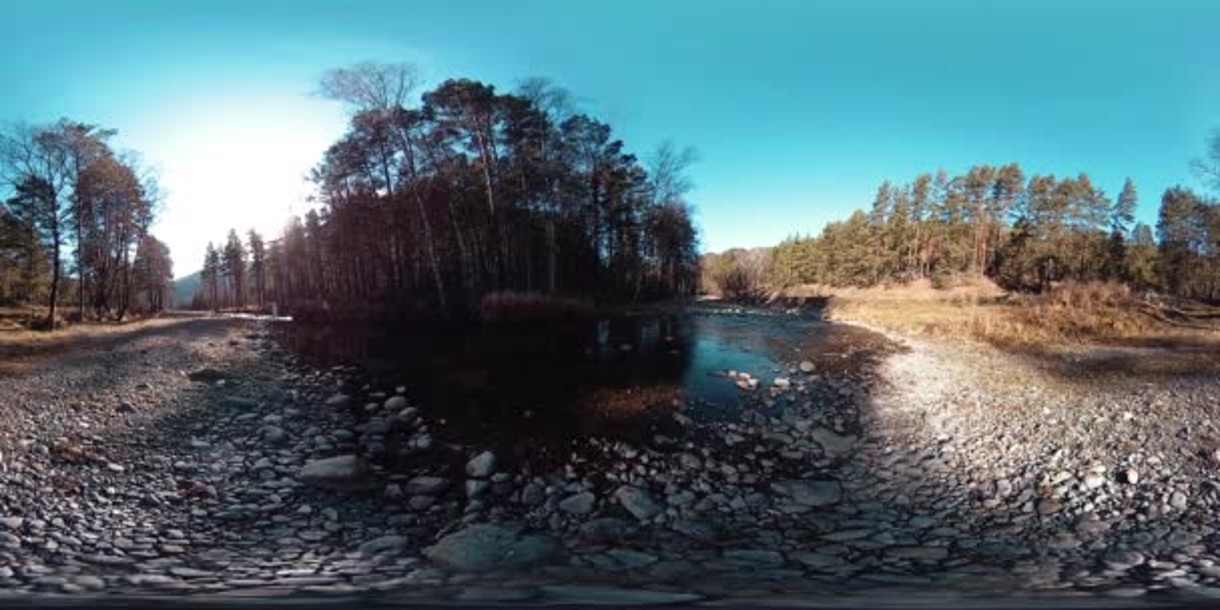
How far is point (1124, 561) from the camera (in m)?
4.244
